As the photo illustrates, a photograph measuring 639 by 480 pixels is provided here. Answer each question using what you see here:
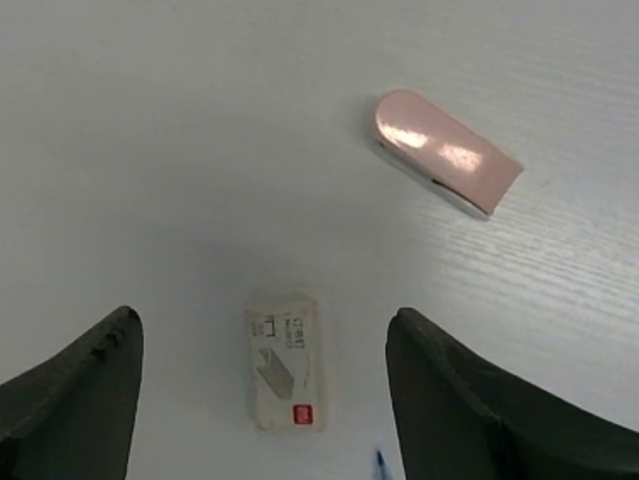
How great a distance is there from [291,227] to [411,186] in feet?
0.182

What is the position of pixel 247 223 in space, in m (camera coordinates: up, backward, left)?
(0.007, -0.298, 0.033)

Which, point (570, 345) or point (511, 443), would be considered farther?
point (570, 345)

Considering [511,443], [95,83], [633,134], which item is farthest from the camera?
[95,83]

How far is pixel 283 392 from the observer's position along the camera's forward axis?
285 millimetres

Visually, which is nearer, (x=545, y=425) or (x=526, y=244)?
(x=545, y=425)

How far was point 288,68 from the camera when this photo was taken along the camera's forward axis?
0.966ft

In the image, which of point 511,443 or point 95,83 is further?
point 95,83

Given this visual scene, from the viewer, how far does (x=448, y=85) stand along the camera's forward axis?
288 millimetres

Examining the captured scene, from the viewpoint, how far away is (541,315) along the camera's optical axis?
11.34 inches

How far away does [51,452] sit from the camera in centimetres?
8.6

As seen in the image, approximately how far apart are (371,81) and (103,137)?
0.412 ft

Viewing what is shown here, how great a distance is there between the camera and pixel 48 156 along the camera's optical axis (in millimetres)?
306

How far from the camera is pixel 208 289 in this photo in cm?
30.1

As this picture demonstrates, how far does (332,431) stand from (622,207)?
0.156 m

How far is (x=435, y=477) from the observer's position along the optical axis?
10.9 cm

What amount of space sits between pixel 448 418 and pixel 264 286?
0.669ft

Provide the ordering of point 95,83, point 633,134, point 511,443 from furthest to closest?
point 95,83, point 633,134, point 511,443

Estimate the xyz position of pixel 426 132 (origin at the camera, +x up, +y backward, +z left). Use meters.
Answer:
(0.041, -0.255, -0.040)

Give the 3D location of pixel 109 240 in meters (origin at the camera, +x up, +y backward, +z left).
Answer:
(0.000, -0.305, 0.098)

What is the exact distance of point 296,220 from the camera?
0.972ft

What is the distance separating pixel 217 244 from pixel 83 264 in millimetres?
65
